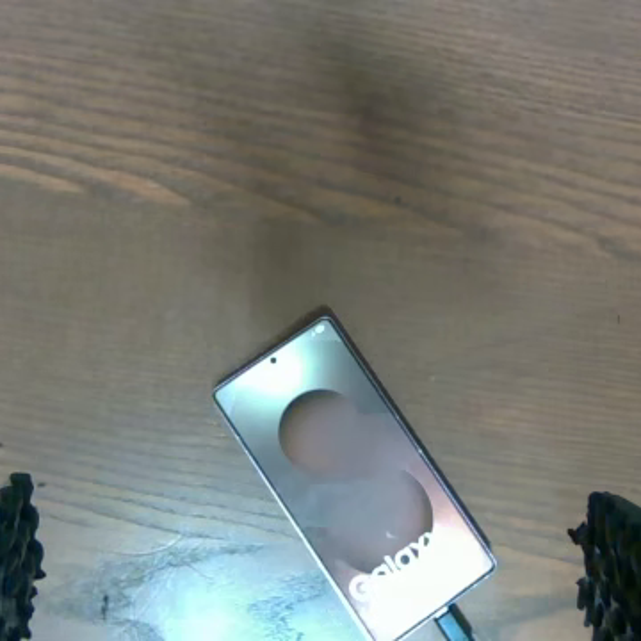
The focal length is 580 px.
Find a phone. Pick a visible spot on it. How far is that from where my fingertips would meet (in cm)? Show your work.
Where the fingertips would meet: at (319, 526), depth ≈ 9.5 cm
Phone: at (374, 508), depth ≈ 30.6 cm
Forward = object depth - fingertip depth = 30.6 - 9.5 = 21.1 cm
Right of the fingertips ≈ 2.7 cm
Down from the fingertips ≈ 6.5 cm
Straight-line distance = √(forward² + right² + down²) = √(21.1² + 2.7² + 6.5²) = 22.2 cm
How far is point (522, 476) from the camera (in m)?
0.322
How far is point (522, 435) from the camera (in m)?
0.326
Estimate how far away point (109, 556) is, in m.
0.303
